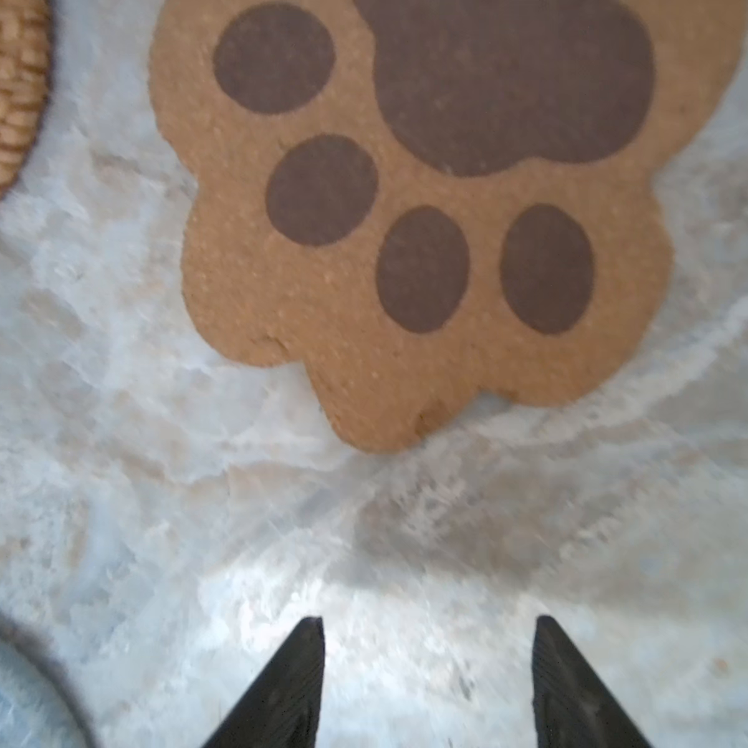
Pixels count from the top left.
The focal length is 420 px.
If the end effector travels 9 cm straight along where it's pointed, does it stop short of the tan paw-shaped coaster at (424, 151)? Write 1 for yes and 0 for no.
0
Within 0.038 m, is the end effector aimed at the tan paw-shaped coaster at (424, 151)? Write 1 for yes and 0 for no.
0
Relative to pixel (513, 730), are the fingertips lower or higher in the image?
higher
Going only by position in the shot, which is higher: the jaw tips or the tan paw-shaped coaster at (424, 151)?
the tan paw-shaped coaster at (424, 151)
